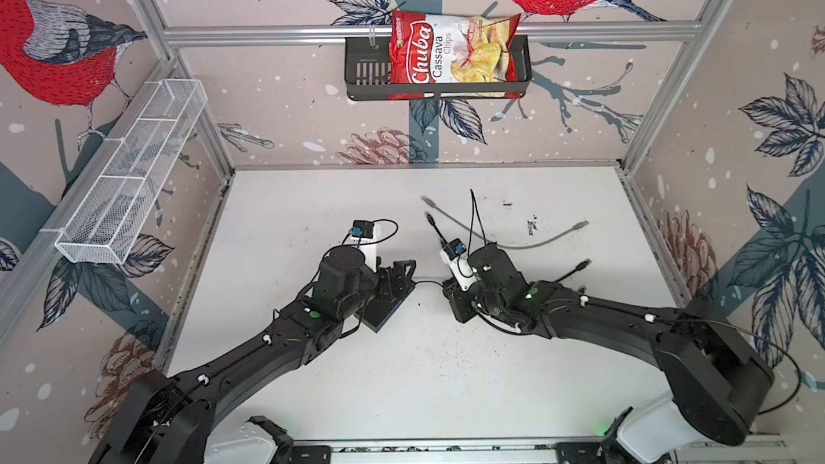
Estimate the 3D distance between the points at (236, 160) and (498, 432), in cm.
101.1
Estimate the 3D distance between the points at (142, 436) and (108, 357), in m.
0.454
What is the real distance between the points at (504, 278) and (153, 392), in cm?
49.6
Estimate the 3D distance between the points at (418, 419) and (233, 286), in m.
0.519
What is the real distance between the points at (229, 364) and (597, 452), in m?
0.654
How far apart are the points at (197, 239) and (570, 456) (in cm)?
100.4
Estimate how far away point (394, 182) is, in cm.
129.6
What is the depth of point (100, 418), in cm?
76.3
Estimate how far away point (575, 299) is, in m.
0.603
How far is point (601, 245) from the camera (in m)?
1.068
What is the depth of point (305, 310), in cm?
63.5
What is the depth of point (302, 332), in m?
0.588
